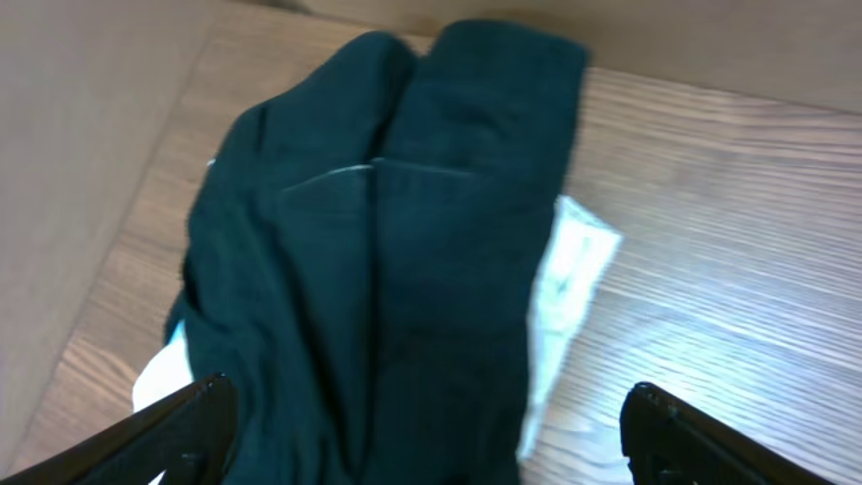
Camera distance of the dark fabric at (372, 214)?
Answer: 26.1 cm.
Test item: indicate whether the dark fabric at (372, 214) is located left or right of the gripper.
Answer: Left.
